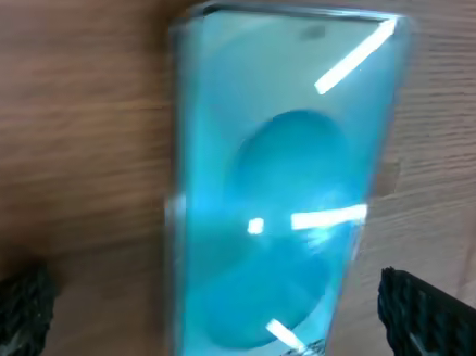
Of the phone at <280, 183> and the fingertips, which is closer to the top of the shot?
the phone at <280, 183>

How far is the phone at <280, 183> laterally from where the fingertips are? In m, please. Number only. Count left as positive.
-0.019

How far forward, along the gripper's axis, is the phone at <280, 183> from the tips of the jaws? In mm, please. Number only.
24

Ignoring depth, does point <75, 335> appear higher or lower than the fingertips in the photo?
lower

